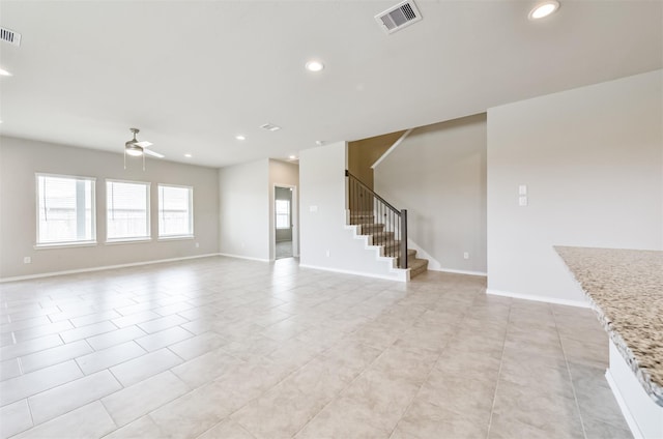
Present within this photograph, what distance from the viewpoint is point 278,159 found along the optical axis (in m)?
7.60

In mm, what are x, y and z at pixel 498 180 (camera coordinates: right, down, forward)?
(2405, -558, 3949)

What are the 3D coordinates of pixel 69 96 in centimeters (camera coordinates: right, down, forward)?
(-333, -156, 349)

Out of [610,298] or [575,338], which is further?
[575,338]

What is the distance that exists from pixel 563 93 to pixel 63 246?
918cm

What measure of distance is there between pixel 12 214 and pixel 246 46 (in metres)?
6.15

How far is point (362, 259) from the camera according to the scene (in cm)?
556

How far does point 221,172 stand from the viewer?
340 inches

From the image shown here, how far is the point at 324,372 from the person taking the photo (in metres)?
2.18

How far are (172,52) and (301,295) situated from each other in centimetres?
333

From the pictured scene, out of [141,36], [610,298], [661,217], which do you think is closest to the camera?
[610,298]

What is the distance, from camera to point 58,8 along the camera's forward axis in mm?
2057

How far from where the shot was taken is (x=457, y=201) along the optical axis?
18.4ft

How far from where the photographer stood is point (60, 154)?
5781mm

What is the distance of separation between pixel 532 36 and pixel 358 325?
3215 mm

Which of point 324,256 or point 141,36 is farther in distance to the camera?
point 324,256

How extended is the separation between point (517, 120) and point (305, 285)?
160 inches

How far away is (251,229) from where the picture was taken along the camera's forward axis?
775cm

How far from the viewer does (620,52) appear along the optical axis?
2.68m

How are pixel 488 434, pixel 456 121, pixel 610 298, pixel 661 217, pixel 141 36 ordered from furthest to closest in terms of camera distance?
pixel 456 121 → pixel 661 217 → pixel 141 36 → pixel 488 434 → pixel 610 298

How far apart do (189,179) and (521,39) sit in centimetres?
805

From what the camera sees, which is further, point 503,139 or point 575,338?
point 503,139

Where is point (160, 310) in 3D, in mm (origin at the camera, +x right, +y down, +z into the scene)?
(-2249, 1189, 3604)
